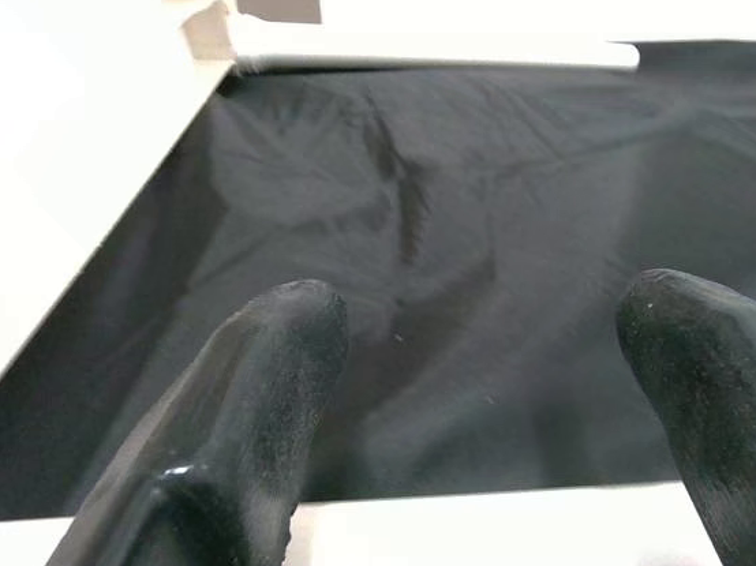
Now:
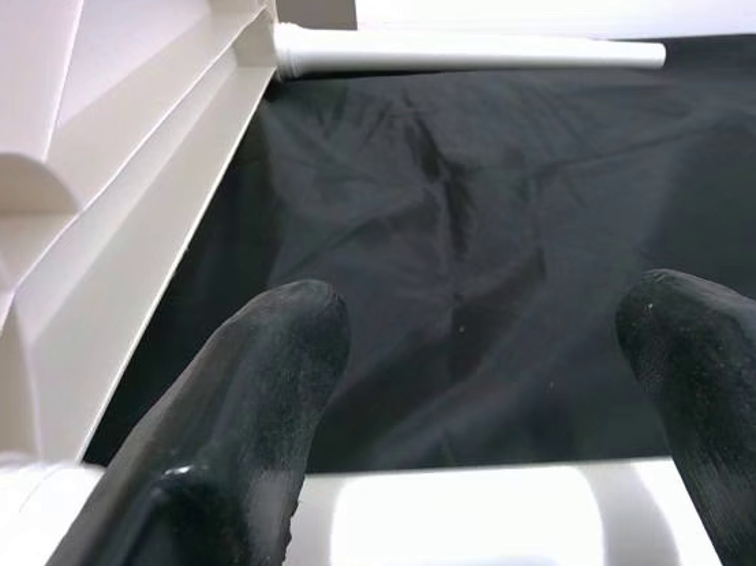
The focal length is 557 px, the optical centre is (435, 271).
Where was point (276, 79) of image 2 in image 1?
[234, 74]
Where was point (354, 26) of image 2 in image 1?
[318, 21]
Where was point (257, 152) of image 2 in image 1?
[199, 146]
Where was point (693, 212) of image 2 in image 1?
[660, 214]
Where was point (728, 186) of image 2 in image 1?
[696, 187]
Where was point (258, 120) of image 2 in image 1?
[206, 114]
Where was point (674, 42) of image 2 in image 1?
[648, 46]
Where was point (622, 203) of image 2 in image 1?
[585, 204]
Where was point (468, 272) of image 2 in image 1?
[414, 275]
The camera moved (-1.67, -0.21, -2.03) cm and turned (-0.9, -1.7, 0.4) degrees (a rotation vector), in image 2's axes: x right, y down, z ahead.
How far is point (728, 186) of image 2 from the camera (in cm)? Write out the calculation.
Match in image 1: (696, 187)
Lens distortion: small
With the camera's turn undone = (696, 187) rotated by (0.9, 1.7, -0.4) degrees = (717, 175)
Shift in x = 717 - 728 = -11 px
Pixels from centre = 717 - 435 = 282 px
Depth = (focal length * move right - pixels from centre * move ahead) / shift = (557 * (-1.67) - 282 * (-2.03)) / (-11) = (-930.19 - (-572.46)) / (-11) = -357.73 / (-11) = 32.5 cm
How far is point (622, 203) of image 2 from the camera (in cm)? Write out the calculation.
Match in image 1: (585, 204)
Lens distortion: small
With the camera's turn undone = (585, 204) rotated by (0.9, 1.7, -0.4) degrees = (603, 193)
Shift in x = 603 - 622 = -19 px
Pixels from centre = 603 - 435 = 168 px
Depth = (focal length * move right - pixels from centre * move ahead) / shift = (557 * (-1.67) - 168 * (-2.03)) / (-19) = (-930.19 - (-341.04)) / (-19) = -589.15 / (-19) = 31.0 cm
